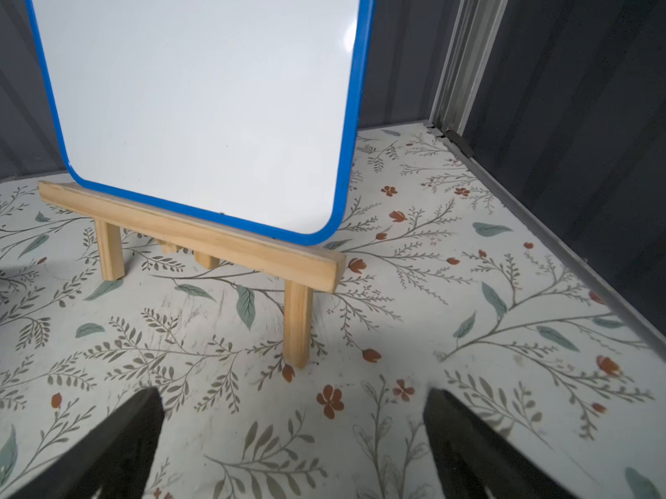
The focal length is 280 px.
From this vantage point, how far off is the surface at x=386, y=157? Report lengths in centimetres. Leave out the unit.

37.5

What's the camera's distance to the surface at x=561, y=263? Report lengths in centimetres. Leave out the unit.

26.4

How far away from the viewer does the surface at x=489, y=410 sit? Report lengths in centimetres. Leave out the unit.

18.1

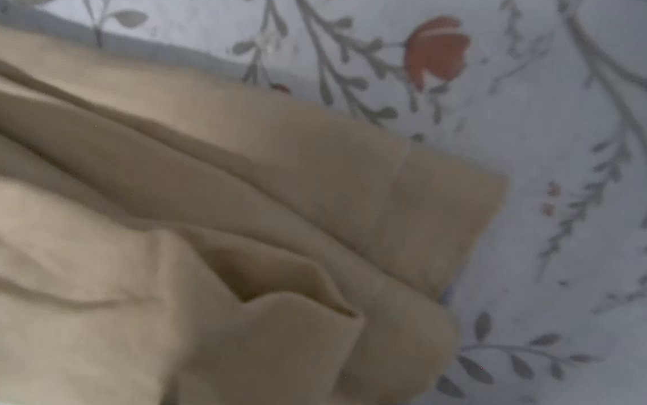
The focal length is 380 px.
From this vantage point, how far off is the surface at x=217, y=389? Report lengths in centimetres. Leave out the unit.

8.3

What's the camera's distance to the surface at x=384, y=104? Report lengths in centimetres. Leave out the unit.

7.8

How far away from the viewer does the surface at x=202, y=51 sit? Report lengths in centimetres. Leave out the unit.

7.8

